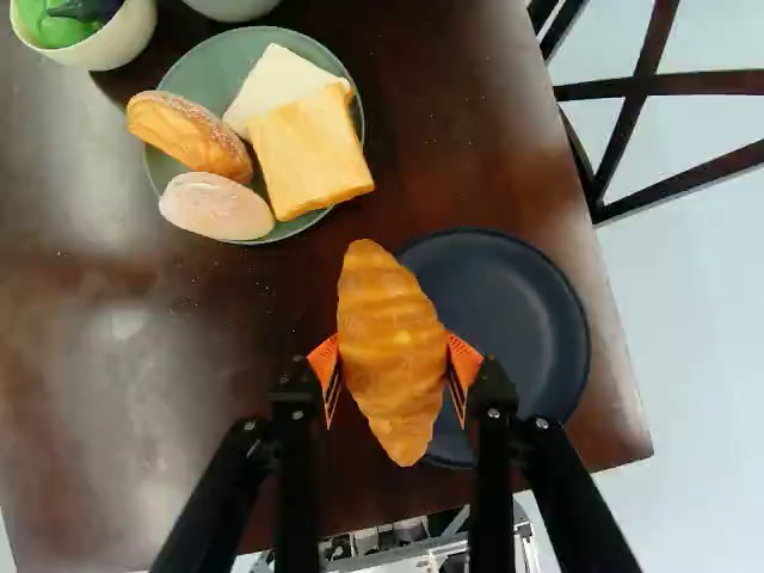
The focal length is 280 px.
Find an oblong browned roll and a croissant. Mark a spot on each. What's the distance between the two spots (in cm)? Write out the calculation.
Oblong browned roll: pixel (189, 135), depth ≈ 27.9 cm
Croissant: pixel (390, 345), depth ≈ 15.3 cm
Gap across the image ≈ 27.5 cm
Depth gap = 27.9 - 15.3 = 12.6 cm
Straight-line distance = sqrt(gap across the image^2 + depth gap^2) = sqrt(27.5^2 + 12.6^2) = 30.2 cm
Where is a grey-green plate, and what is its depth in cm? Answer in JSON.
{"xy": [192, 80], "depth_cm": 33.1}
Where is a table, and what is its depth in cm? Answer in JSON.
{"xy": [82, 383], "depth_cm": 33.2}
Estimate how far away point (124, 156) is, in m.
0.344
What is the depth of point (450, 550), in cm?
50.2
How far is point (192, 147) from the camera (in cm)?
28.2
